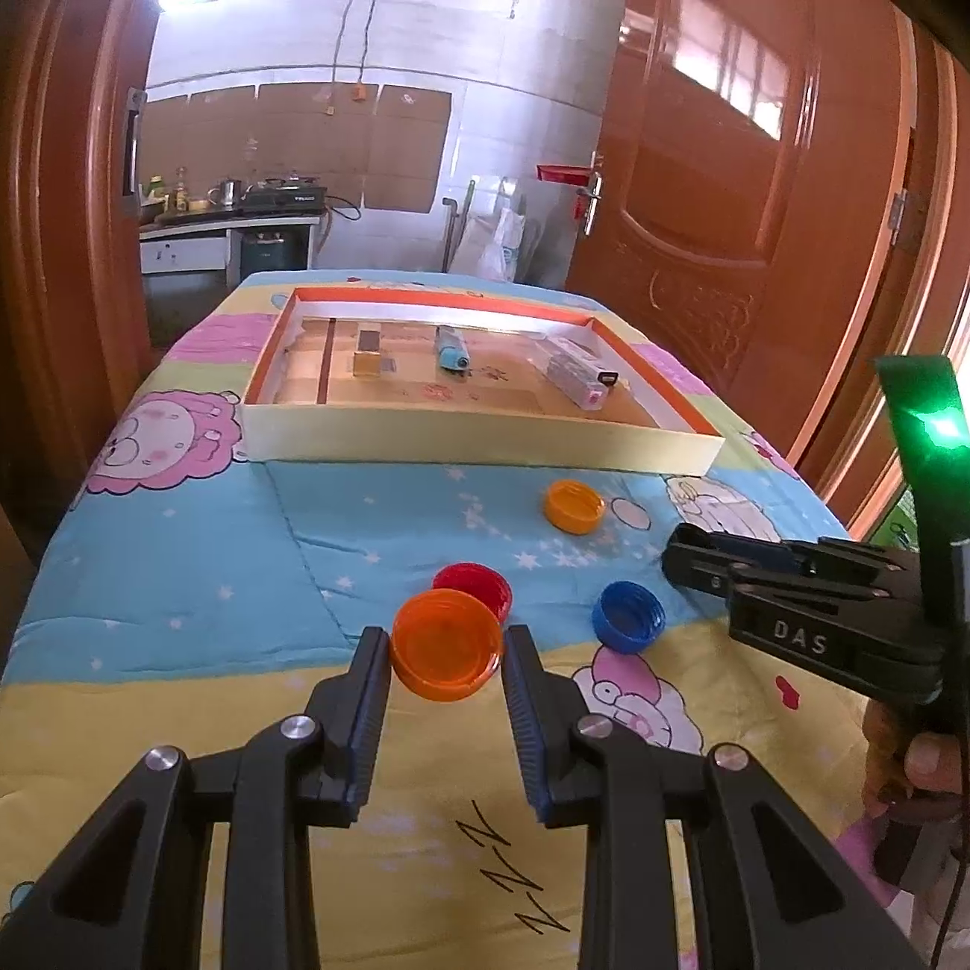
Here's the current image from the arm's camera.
**If you removed whichever of the orange cap at (x=447, y=644) or the blue cap at (x=628, y=616) is further right in the image, which would remain? Answer in JSON.**
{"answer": "the orange cap"}

**Were both items moved onto the same ray from the camera without changing their distances, which would be the occluder, the blue cap at (x=628, y=616) or the orange cap at (x=447, y=644)? Answer in JSON.**
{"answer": "the orange cap"}

**With two side-by-side cameras at this spot, which would have the bigger pixel offset between views: the yellow-orange cap at (x=572, y=506) or the orange cap at (x=447, y=644)? Answer in JSON.**
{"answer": "the orange cap"}

**Would denying that the blue cap at (x=628, y=616) is to the left of the orange cap at (x=447, y=644) be a mistake? Answer in JSON.**
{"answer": "no"}

